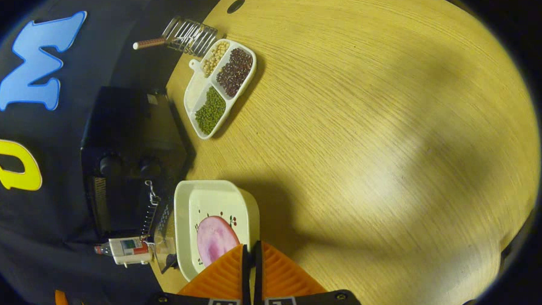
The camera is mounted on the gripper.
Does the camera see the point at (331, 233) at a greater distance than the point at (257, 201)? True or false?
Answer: False.
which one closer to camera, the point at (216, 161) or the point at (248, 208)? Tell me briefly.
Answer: Pretty sure it's the point at (248, 208).
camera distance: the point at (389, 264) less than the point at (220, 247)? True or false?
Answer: True.
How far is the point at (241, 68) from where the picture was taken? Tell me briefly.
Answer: 23.9 cm from the camera.
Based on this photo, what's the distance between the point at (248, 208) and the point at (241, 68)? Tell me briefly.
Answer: I'd say 20.5 cm.
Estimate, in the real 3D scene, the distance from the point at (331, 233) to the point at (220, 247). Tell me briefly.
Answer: approx 10.8 cm
